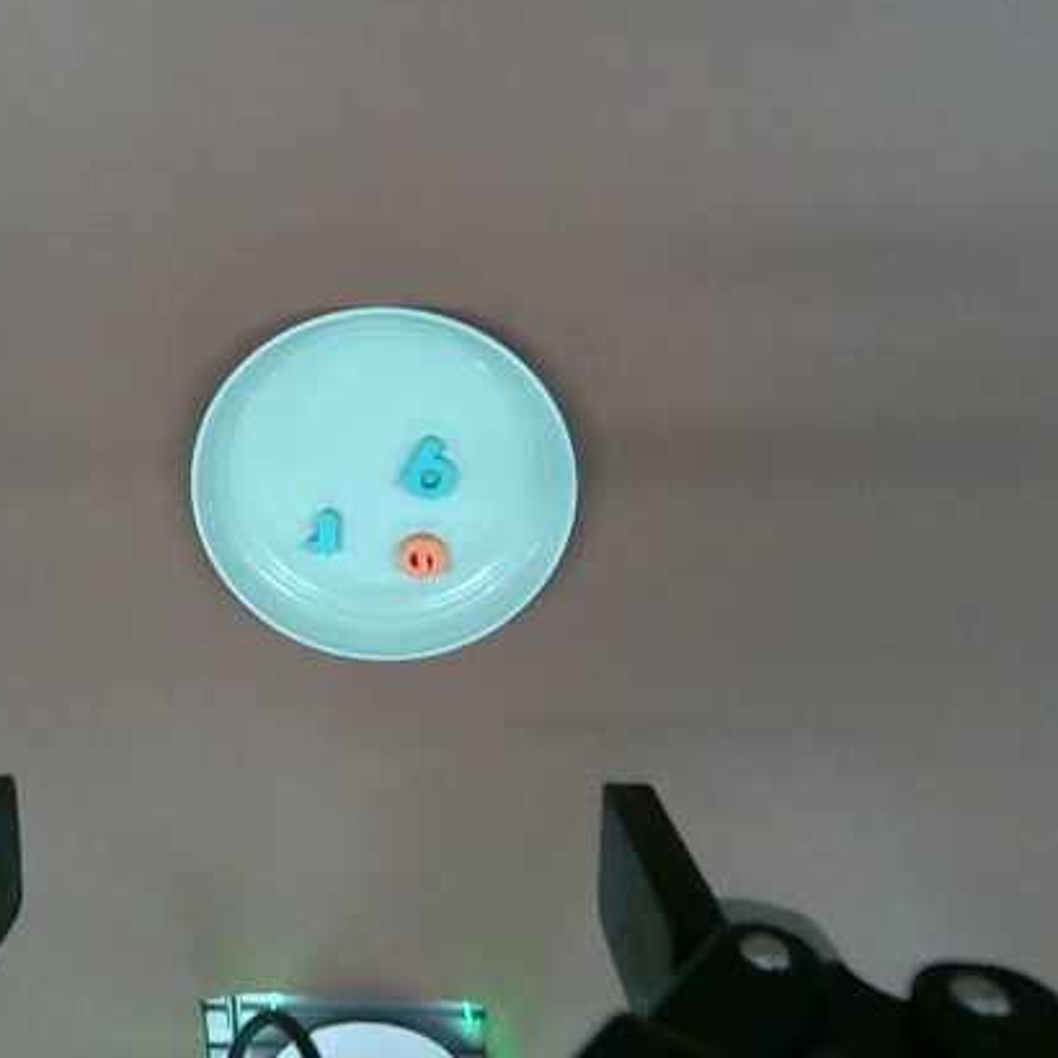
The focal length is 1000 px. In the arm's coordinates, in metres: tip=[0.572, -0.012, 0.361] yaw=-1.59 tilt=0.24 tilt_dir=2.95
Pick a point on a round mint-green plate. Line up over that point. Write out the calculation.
Round mint-green plate: at (318, 470)
Spot straight below the gripper: (384, 321)
Offset right in the picture ≈ -0.036 m
Offset up in the picture ≈ -0.083 m
Picture right, in the arm's axes = (cos(yaw), sin(yaw)) = (cos(-1.59), sin(-1.59)) = (-0.019, -1.000)
Picture up, in the arm's axes = (-sin(yaw), cos(yaw)) = (1.000, -0.019)
Move = offset right × picture right + offset up × picture up = -0.036 × (-0.019, -1.000) + (-0.083) × (1.000, -0.019) = (-0.082, 0.038) m
New position = tip + move = (0.572, -0.012) + (-0.082, 0.038) = (0.490, 0.026) m
Length of the move = √((-0.082)² + 0.038²) = 0.090 m
Already lined up (within 0.02 m)? 0.090 ≥ 0.02, so no
